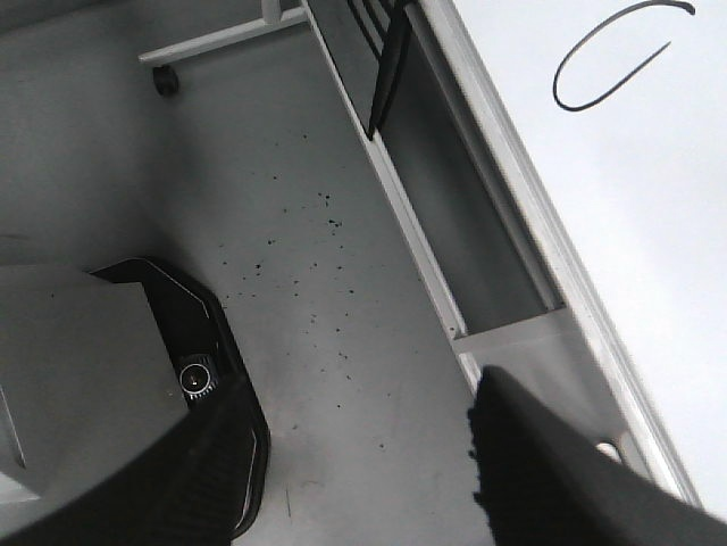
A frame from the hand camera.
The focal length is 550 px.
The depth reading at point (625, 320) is 12 in.
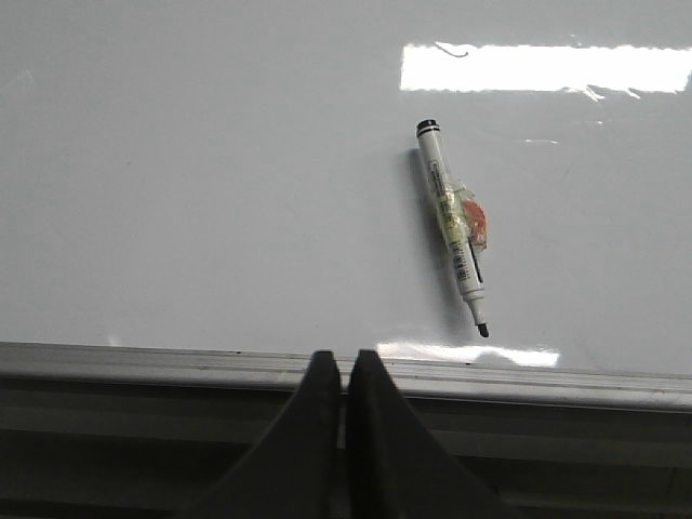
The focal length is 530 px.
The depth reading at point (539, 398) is 12 in.
